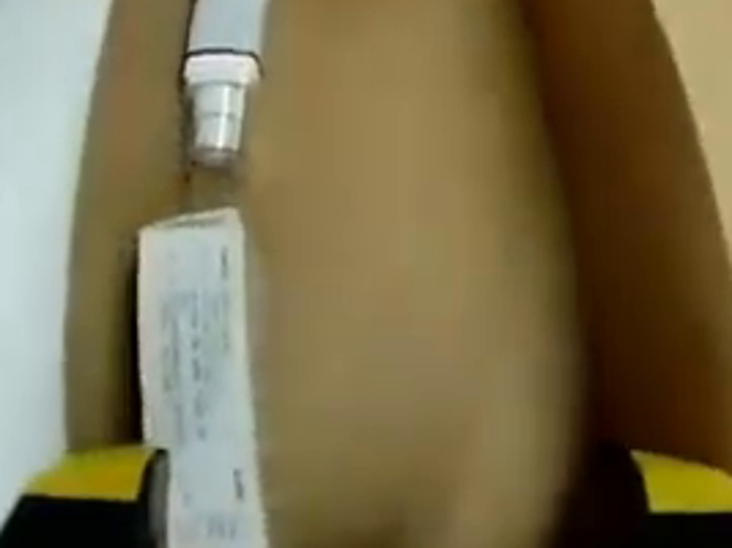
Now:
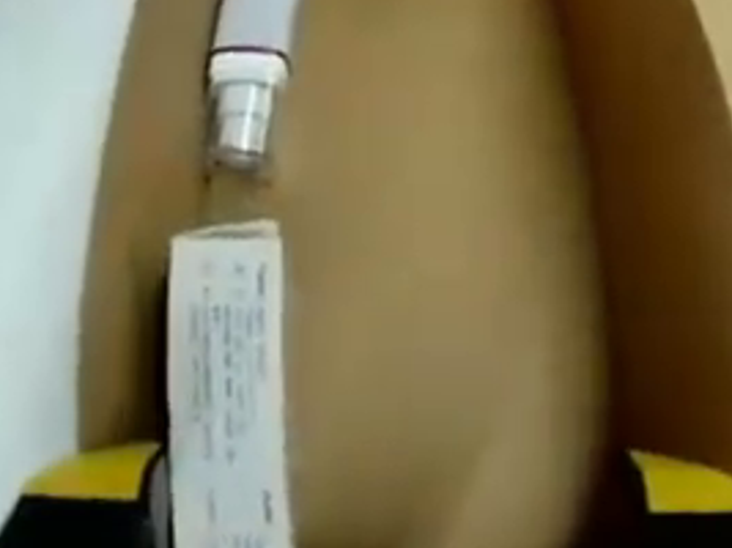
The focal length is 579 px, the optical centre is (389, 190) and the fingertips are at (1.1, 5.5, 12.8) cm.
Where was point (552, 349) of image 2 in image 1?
[528, 335]
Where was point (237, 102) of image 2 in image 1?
[212, 103]
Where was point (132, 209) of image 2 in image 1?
[113, 208]
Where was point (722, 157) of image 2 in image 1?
[683, 143]
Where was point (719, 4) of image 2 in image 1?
out of view
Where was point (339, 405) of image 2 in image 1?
[314, 390]
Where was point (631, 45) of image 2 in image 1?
[592, 33]
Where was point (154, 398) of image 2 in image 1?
[129, 383]
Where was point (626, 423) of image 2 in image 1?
[607, 405]
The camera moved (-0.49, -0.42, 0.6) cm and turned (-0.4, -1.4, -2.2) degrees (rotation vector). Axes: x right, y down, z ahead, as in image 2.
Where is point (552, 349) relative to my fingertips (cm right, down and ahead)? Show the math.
Same point in image 1: (528, 335)
Lens distortion: too large to triangulate
Depth: about 19.4 cm
Right of the camera: about 5.8 cm
Down from the camera: about 5.6 cm
From the fingertips = (right, down, depth) - fingertips = (5.8, 5.6, 19.4) - (1.1, 5.5, 12.8) = (4.7, 0.1, 6.6) cm
Between the fingers? no
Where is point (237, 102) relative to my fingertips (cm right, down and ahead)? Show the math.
Same point in image 1: (212, 103)
Lens distortion: small
Corrected for the turn = (212, 103) rotated by (0.4, 1.4, 2.2) degrees = (231, 93)
Parallax in y = 93 - 102 = -9 px, too small to triangulate
Depth: about 19.1 cm
Right of the camera: about -5.2 cm
Down from the camera: about -3.0 cm
From the fingertips = (right, down, depth) - fingertips = (-5.2, -3.0, 19.1) - (1.1, 5.5, 12.8) = (-6.3, -8.5, 6.3) cm
Between the fingers? no
